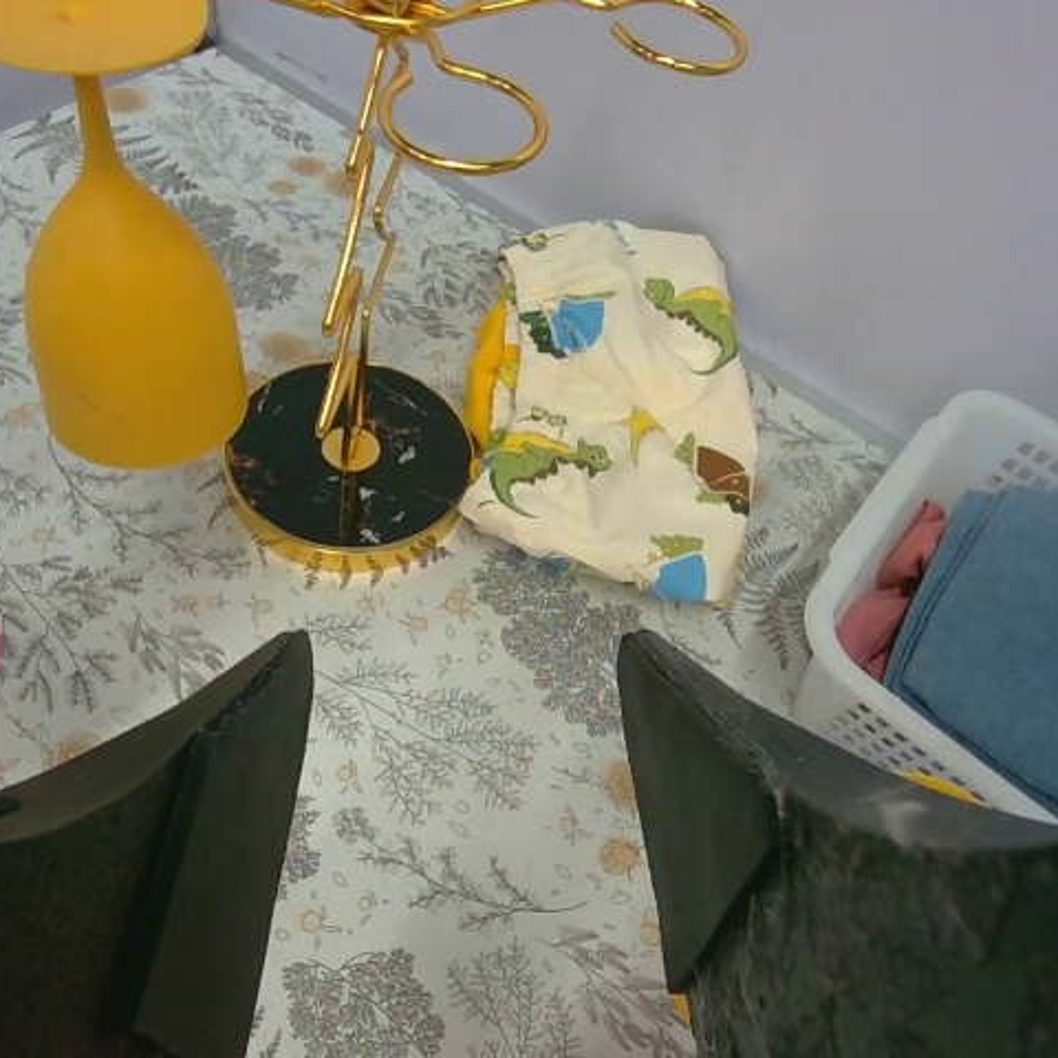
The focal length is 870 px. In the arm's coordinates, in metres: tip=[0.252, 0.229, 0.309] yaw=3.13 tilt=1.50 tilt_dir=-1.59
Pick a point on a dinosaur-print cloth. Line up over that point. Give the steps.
Dinosaur-print cloth: at (618, 406)
Where the gripper would land: (377, 961)
Gap right in the image ≈ 0.130 m
Gap up in the image ≈ 0.323 m
Image right, in the arm's axes = (cos(yaw), sin(yaw)) = (cos(3.13), sin(3.13)) = (-1.000, 0.012)
Image up, in the arm's axes = (-sin(yaw), cos(yaw)) = (-0.012, -1.000)
Move = gap right · image right + gap up · image up = 0.130 · (-1.000, 0.012) + 0.323 · (-0.012, -1.000) = (-0.134, -0.321) m
Target = tip + move = (0.252, 0.229) + (-0.134, -0.321) = (0.118, -0.092) m
Length of the move = √((-0.134)² + (-0.321)²) = 0.348 m
Lined up to begin with (within 0.02 m)? 0.348 ≥ 0.02, so no
